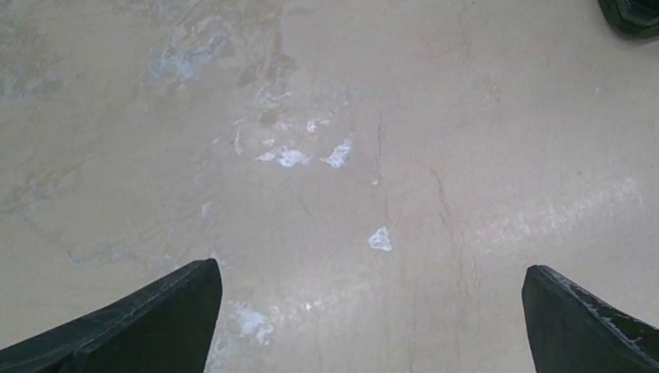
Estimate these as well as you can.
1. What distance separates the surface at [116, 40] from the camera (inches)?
18.6 inches
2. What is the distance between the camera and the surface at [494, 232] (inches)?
15.1 inches
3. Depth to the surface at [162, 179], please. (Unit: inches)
17.5 inches
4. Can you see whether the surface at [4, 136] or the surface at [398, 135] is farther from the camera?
The surface at [4, 136]
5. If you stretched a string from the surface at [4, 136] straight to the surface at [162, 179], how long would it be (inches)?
5.6 inches
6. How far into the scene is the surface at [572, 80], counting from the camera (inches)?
15.3 inches
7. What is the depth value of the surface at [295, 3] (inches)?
17.5 inches
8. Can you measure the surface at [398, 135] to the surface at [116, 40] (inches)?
9.6 inches
